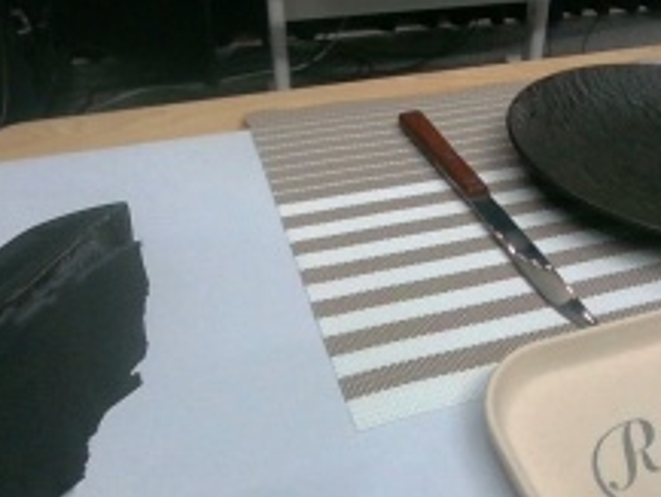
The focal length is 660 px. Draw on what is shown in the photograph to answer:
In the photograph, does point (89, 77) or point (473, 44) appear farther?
point (473, 44)

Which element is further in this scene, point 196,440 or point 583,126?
point 583,126

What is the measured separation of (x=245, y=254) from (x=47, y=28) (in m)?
1.693

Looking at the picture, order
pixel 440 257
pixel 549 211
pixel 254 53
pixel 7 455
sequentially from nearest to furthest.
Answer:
1. pixel 7 455
2. pixel 440 257
3. pixel 549 211
4. pixel 254 53

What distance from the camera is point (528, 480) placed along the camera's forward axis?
0.205m

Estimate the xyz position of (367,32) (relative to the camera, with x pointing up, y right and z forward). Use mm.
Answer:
(751, 129, 2258)

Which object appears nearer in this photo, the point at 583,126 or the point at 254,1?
the point at 583,126

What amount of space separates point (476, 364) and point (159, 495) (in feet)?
0.399

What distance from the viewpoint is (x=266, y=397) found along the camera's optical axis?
254 millimetres

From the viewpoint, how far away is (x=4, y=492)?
6.9 cm

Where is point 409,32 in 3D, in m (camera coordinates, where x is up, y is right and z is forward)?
(0.765, 0.282, 2.286)

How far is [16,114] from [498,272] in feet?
4.439

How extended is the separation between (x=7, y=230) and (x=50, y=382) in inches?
11.95

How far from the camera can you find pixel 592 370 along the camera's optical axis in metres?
0.249

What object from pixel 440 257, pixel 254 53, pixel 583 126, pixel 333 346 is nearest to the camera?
pixel 333 346

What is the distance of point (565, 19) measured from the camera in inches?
91.99

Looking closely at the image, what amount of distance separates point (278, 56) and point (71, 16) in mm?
602

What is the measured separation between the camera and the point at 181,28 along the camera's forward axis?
1.665 m

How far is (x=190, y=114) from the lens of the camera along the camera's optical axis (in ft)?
1.586

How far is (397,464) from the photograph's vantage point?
0.227m

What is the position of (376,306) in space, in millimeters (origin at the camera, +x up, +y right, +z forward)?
(-25, 20, 288)

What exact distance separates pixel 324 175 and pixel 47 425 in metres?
0.309

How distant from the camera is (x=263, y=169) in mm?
385
